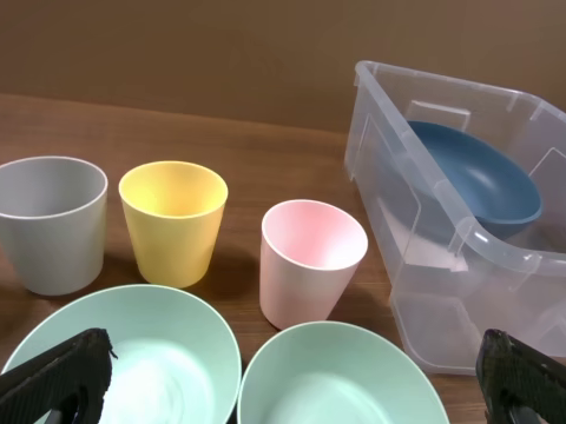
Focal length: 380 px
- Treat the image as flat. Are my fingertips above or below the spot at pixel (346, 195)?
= below
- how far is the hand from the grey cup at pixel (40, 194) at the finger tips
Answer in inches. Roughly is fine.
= 11
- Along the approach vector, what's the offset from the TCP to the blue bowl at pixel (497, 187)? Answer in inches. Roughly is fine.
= 14
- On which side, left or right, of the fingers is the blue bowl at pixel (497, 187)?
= right
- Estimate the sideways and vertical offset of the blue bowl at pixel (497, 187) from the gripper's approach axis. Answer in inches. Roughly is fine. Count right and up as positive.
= (10, -4)
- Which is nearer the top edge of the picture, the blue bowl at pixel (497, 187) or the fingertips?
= the blue bowl at pixel (497, 187)
